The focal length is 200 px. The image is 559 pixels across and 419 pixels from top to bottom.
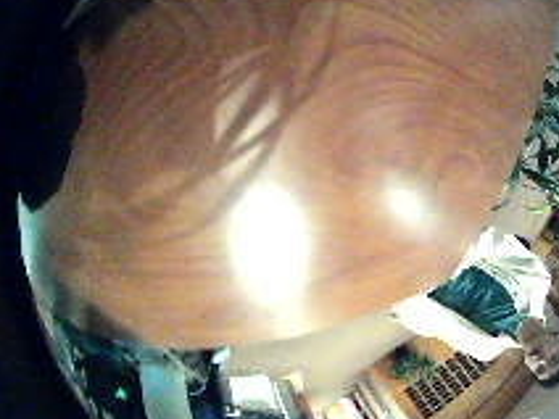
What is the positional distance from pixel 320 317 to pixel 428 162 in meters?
0.181

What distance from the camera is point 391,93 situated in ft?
0.273

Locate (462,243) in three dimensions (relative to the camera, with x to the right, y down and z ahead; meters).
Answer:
(0.230, 0.052, 0.180)

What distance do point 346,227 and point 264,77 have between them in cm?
10.2

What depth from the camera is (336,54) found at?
0.242 feet

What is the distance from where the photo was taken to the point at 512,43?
46mm

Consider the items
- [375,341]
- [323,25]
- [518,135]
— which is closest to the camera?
[323,25]

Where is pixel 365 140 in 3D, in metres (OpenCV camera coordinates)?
(0.045, -0.038, 0.098)

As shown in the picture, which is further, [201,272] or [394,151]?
[201,272]

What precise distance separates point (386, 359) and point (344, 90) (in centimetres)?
478.2

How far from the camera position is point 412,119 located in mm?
91

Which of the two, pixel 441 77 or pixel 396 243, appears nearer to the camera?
pixel 441 77

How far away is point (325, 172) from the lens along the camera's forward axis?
10.7 cm

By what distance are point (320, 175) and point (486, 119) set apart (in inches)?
5.87

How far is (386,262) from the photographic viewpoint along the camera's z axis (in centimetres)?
16.1

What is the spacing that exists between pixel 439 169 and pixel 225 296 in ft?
0.621

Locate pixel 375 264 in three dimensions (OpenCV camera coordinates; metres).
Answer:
(0.082, 0.052, 0.160)

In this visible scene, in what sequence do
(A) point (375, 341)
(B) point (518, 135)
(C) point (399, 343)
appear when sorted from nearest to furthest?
(B) point (518, 135), (A) point (375, 341), (C) point (399, 343)

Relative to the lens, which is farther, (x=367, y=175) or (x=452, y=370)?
(x=452, y=370)

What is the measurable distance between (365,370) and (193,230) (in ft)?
16.217

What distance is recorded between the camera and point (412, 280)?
0.641 feet

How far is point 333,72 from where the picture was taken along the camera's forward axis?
7.9 cm

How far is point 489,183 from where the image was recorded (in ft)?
0.419
